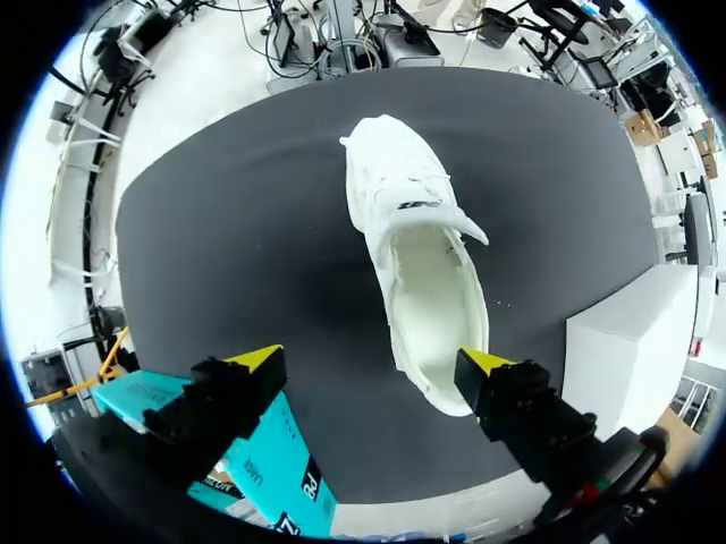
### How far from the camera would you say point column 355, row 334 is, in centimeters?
Roughly 26.4 centimeters from the viewpoint.

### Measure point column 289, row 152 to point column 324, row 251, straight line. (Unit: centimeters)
Roughly 13.5 centimeters in a straight line.

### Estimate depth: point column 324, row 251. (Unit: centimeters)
I'd estimate 26.4 centimeters.

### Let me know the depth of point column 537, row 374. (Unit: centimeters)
It's about 6.5 centimeters away.

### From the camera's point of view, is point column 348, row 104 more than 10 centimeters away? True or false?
True.

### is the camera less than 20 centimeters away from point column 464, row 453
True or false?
False.

